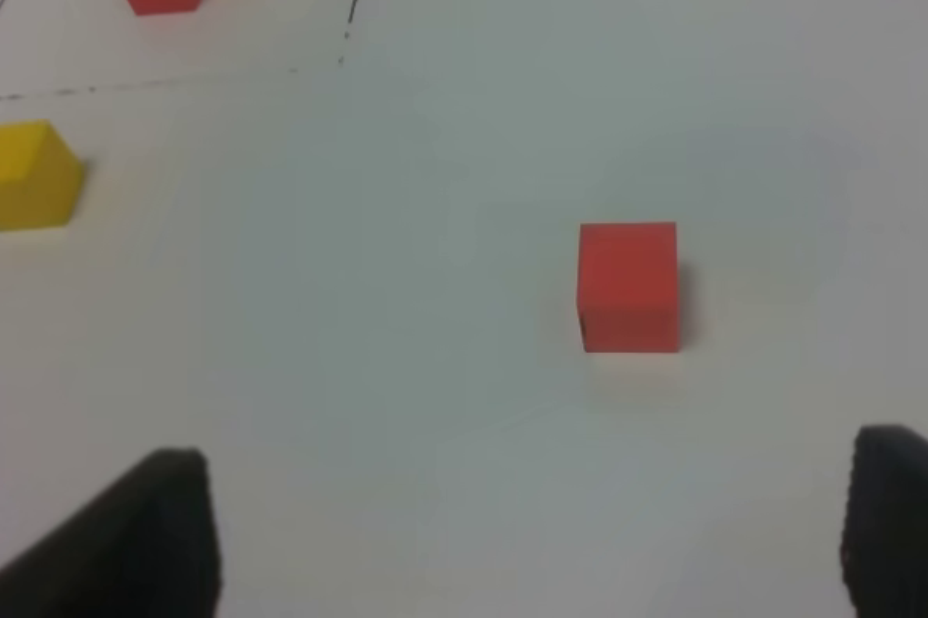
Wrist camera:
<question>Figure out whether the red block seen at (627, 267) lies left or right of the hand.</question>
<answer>right</answer>
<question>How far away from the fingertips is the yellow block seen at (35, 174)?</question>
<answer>0.430 m</answer>
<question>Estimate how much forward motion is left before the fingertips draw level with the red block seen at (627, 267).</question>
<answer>0.247 m</answer>
